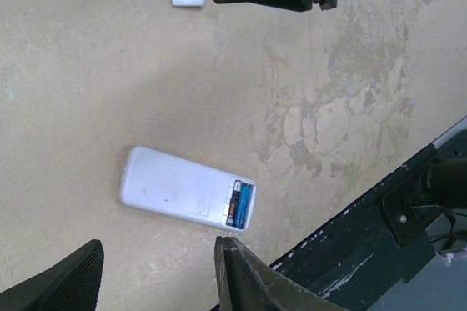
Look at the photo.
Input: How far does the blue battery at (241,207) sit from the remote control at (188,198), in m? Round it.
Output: 0.06 m
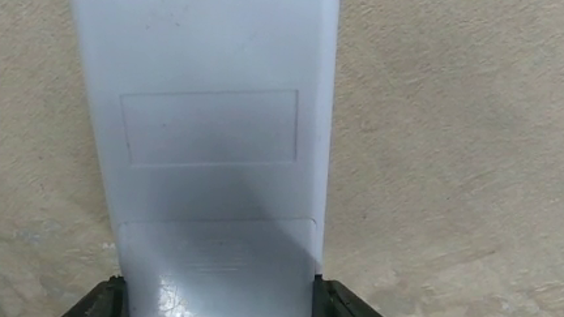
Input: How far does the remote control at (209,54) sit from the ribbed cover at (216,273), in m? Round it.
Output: 0.06 m
